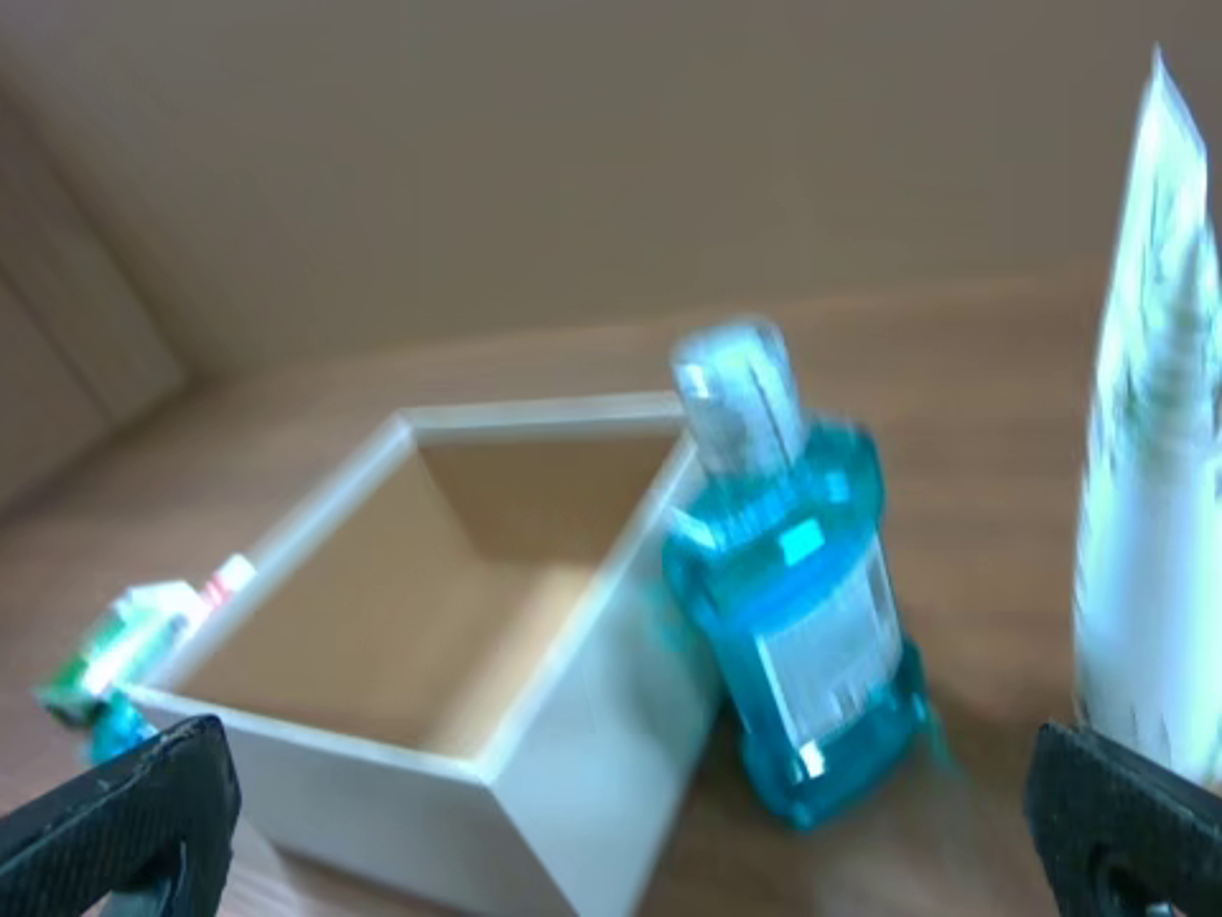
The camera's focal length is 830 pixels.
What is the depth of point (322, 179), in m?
0.77
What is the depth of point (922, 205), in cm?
58.2
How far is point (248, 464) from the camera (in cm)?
73.7
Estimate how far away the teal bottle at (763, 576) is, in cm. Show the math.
Real span ≈ 6.7 cm
Endpoints: (676, 595), (883, 552)
Apparent span = √((883 - 676)² + (595 - 552)²) = 211 px
Distance = focal length · real span / apparent span = 830 · 6.7 / 211 = 26.4 cm
